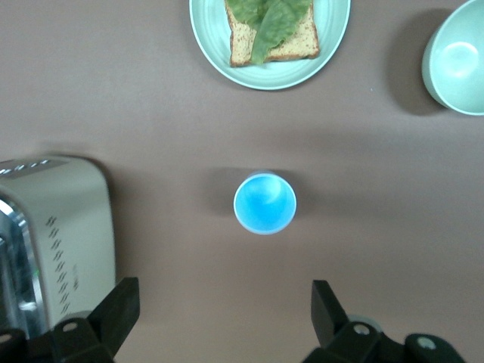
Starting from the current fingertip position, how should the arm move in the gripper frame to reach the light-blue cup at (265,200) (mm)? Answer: 41 millimeters to the right, then 15 millimeters up, then 279 millimeters forward
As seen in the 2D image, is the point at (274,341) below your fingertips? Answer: yes
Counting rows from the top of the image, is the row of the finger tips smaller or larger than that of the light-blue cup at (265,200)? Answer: larger
